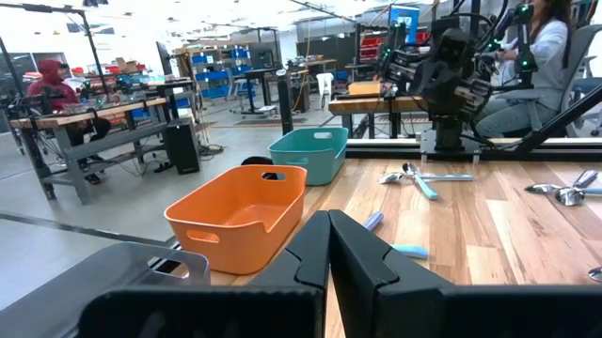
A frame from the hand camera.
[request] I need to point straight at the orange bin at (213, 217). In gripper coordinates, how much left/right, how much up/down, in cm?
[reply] left 15.1 cm and down 17.5 cm
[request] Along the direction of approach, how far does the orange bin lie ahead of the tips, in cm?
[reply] 32.8 cm
